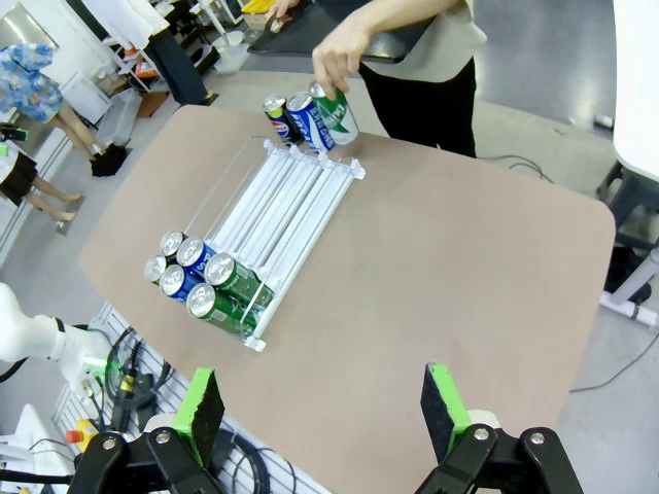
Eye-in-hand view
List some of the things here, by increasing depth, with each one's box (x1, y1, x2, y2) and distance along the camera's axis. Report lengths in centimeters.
- blue soda can: [160, 264, 203, 303]; 55.2 cm
- blue soda can: [176, 238, 216, 279]; 56.3 cm
- blue soda can: [287, 92, 335, 151]; 64.2 cm
- white can rack: [185, 137, 366, 352]; 73.0 cm
- white table: [51, 303, 331, 494]; 90.5 cm
- black stool: [596, 162, 659, 251]; 98.1 cm

